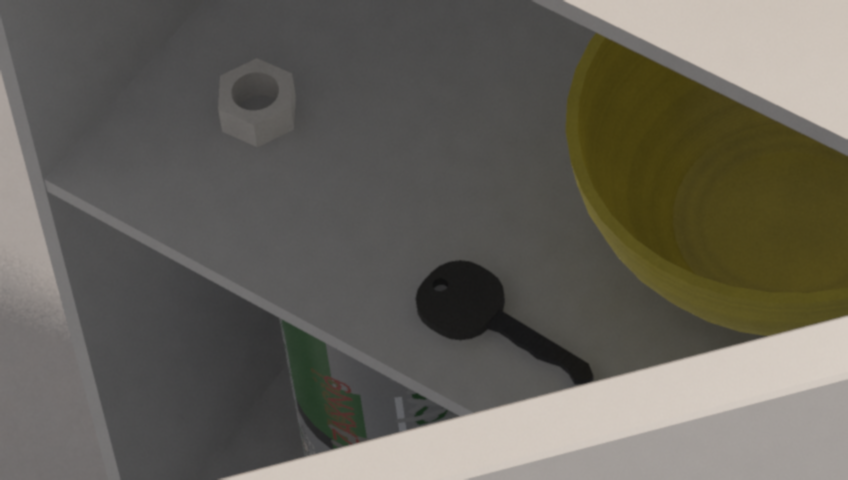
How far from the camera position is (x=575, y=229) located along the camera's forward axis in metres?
0.99

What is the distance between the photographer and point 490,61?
1.03 metres

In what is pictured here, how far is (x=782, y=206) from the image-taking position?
98.7 cm

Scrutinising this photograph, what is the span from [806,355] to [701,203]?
251mm

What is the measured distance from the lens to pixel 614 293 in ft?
3.22

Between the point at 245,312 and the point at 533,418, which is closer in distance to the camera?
the point at 533,418

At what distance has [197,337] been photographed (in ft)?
3.73

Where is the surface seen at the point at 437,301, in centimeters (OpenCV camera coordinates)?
(0.3, 1.6, 97.9)

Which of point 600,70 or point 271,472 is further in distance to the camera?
point 600,70

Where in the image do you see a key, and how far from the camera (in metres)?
[483, 312], 0.976 metres

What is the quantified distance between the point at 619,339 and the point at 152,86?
151 millimetres

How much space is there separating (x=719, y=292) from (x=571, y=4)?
146 mm

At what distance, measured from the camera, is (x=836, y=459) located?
0.76 m

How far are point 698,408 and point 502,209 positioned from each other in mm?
268

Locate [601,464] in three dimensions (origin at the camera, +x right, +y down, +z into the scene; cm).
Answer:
(3.4, 4.3, 73.9)

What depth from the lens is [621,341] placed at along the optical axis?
3.188ft

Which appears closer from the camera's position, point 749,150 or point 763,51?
point 763,51

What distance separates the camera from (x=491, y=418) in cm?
73.7
